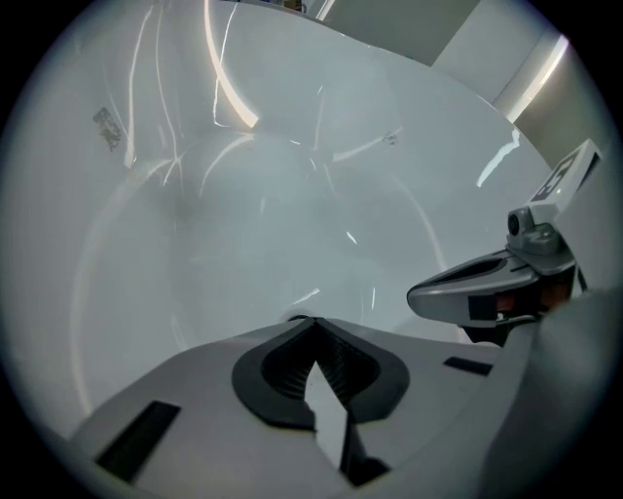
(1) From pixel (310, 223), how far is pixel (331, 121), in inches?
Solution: 14.6
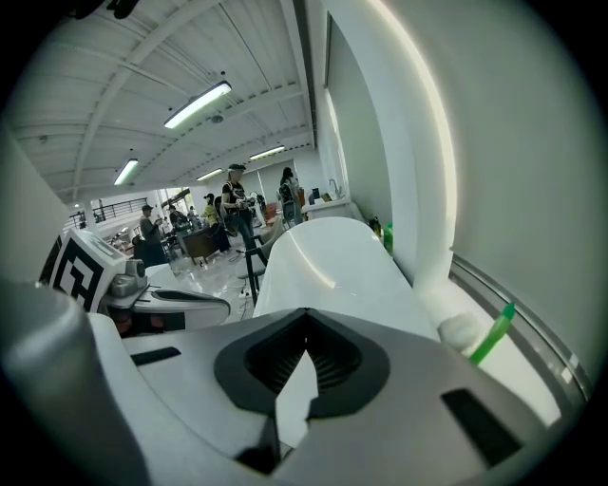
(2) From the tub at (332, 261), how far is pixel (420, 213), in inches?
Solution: 29.0
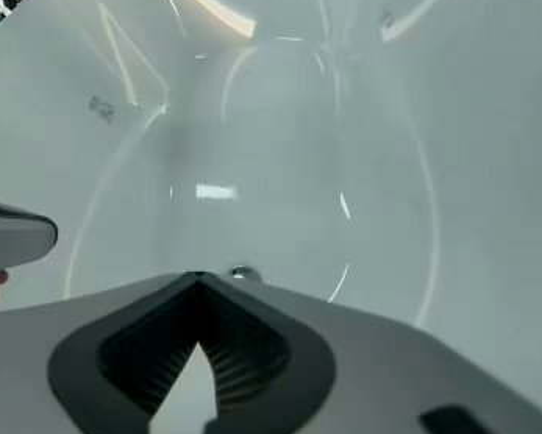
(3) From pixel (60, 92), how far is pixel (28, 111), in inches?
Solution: 2.9
